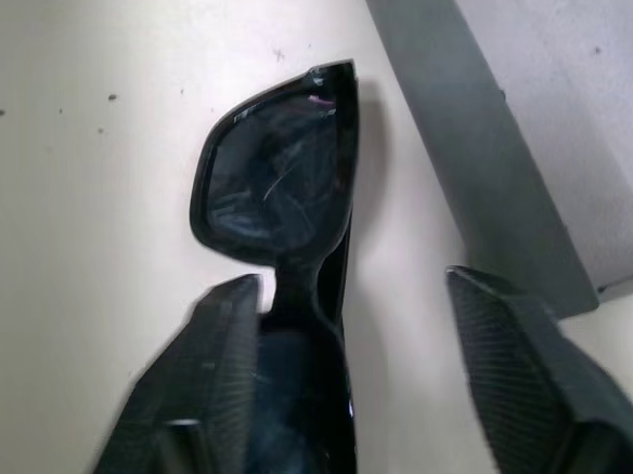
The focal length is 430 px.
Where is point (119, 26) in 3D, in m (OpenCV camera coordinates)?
(-0.074, -0.079, 0.160)

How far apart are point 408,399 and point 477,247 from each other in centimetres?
5.2

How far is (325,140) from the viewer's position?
0.13 metres

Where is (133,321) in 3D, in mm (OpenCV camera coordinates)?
(-54, 25, 126)

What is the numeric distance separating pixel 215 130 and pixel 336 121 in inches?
1.52

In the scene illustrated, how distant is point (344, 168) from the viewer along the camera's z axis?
125 mm

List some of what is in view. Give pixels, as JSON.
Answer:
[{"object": "case", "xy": [535, 127]}]

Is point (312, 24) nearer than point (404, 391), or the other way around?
point (404, 391)

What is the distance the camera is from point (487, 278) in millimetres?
95

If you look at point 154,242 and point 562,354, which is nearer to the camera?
point 562,354

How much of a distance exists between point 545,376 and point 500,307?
16mm

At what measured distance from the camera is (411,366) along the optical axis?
120 mm

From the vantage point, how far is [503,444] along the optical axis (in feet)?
0.24

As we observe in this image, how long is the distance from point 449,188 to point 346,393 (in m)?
0.07

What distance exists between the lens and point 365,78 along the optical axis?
0.16 metres

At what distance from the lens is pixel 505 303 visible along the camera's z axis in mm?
78

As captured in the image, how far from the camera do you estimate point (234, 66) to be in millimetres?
157

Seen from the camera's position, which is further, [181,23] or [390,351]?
[181,23]
